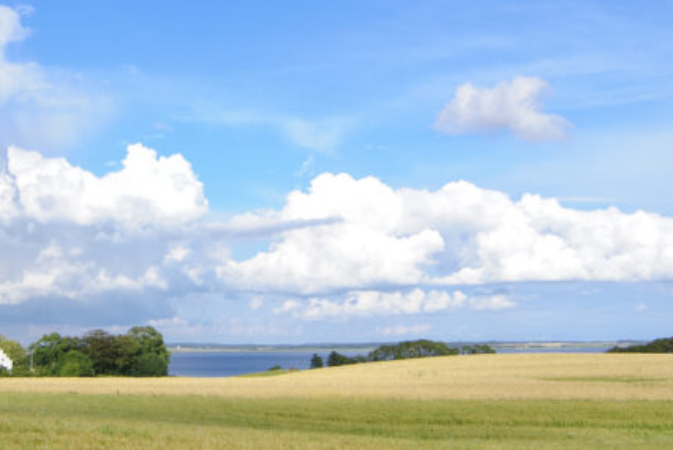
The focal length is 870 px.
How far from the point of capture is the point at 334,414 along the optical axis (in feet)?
162

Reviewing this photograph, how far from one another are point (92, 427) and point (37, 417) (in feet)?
21.4

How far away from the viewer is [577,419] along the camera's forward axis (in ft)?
157

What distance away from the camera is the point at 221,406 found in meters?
54.2

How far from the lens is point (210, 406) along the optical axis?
53.5 meters

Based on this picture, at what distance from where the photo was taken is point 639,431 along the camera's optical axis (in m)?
39.8

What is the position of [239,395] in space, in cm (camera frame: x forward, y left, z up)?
(6593, 754, -1294)

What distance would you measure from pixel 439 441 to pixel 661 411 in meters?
25.3

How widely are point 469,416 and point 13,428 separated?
93.9 feet

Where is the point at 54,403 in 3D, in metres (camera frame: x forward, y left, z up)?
(49.59, 16.60, -10.70)

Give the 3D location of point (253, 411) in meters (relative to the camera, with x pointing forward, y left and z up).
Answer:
(51.01, 5.01, -10.88)

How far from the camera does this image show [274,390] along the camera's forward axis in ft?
240

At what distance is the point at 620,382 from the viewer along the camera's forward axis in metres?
75.8

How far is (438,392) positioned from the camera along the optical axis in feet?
222

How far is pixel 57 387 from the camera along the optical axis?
74.2 meters
